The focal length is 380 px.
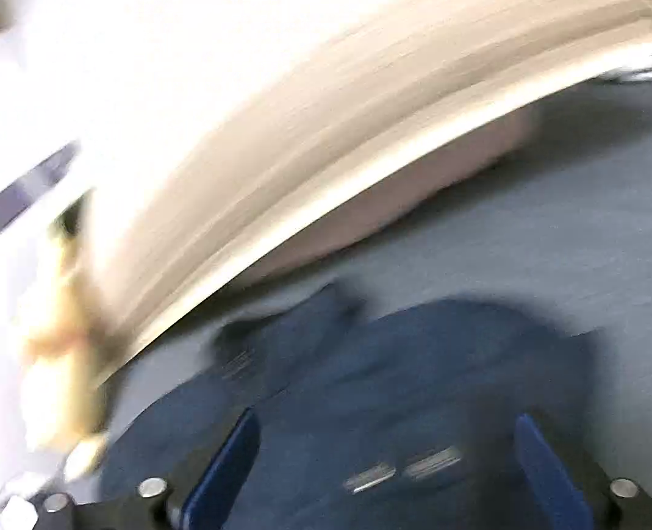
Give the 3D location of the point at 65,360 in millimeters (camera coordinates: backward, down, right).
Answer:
(-452, 127, -397)

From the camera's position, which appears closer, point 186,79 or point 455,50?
point 455,50

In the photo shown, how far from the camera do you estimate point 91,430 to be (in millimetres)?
439

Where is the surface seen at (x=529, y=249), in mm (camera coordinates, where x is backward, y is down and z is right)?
(-275, -15, 165)

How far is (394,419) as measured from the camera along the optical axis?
196 mm

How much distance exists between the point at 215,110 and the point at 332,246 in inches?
8.15

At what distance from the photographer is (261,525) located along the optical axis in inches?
7.49

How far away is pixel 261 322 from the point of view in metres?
0.332

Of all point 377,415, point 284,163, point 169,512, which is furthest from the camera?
point 284,163

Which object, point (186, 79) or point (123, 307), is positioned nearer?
point (186, 79)

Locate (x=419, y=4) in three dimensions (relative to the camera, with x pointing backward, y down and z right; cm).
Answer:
(-24.8, -21.6, 6.6)

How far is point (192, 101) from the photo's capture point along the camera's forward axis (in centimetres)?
38.1

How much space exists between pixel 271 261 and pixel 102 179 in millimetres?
321

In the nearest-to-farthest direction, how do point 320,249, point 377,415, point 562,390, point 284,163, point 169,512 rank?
point 169,512
point 562,390
point 377,415
point 284,163
point 320,249

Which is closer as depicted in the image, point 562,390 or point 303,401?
point 562,390

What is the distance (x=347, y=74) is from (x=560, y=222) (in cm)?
22.0

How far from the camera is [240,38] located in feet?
1.130

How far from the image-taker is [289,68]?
300mm

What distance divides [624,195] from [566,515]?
12.19 inches

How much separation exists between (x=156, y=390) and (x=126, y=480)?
0.477 ft

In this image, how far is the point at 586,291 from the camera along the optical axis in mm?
210

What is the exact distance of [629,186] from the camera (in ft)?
0.839

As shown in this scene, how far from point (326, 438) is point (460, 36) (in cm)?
31.1
